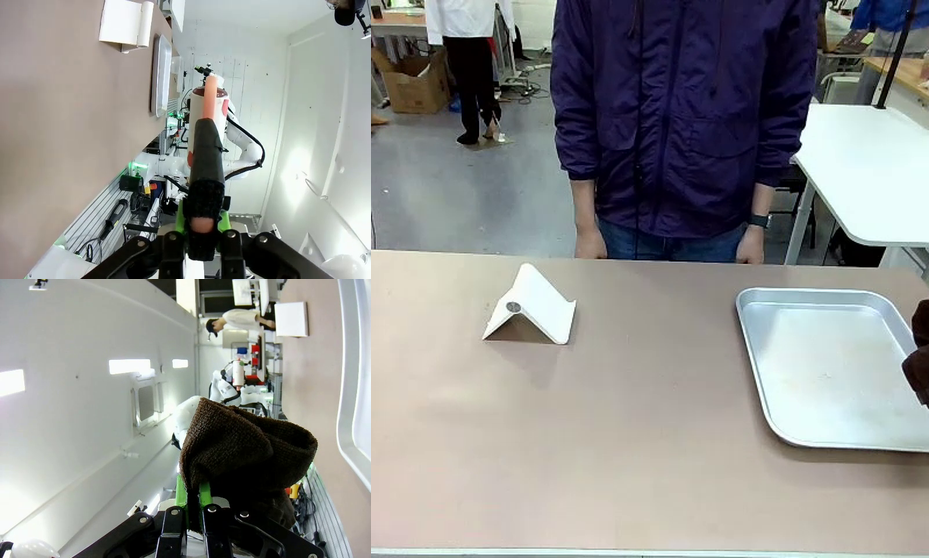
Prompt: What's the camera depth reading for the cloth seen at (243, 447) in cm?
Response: From the lens, the cloth seen at (243, 447) is about 11.9 centimeters away.

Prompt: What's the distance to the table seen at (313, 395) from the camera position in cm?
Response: The camera is separated from the table seen at (313, 395) by 50.5 centimeters.

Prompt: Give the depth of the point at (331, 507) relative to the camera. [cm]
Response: The depth of the point at (331, 507) is 53.4 centimeters.

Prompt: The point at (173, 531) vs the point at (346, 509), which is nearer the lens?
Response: In this photo, of the point at (173, 531) and the point at (346, 509), the one closer to the camera is the point at (173, 531).

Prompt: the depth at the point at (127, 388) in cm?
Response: The point at (127, 388) has a depth from the camera of 289.9 centimeters.

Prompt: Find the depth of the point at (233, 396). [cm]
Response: Looking through the camera, the point at (233, 396) is about 118.1 centimeters away.

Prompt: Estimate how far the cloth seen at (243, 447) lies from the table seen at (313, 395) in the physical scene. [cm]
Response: Between the table seen at (313, 395) and the cloth seen at (243, 447), the distance is 50.9 centimeters.

